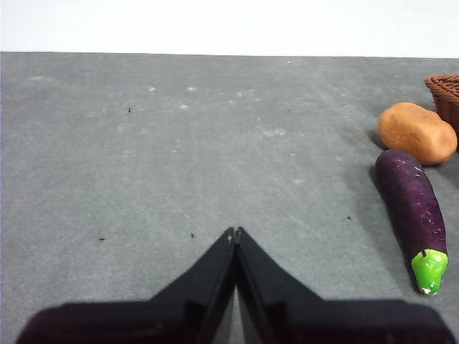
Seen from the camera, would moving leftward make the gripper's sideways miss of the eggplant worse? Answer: yes
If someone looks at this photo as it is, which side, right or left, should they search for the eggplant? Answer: right
